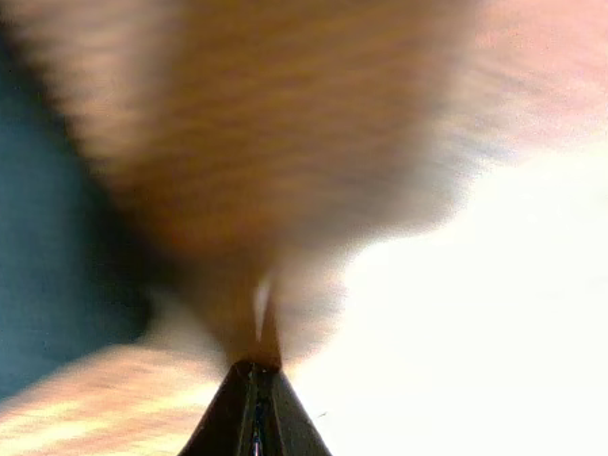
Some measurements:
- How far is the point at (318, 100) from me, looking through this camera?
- 6.2 centimetres
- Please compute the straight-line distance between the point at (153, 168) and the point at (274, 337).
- 4.1 centimetres
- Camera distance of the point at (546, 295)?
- 8.1 centimetres
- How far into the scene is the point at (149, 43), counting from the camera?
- 5.7 centimetres
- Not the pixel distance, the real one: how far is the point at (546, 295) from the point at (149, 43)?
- 7.7 centimetres
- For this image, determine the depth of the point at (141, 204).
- 7.2 centimetres
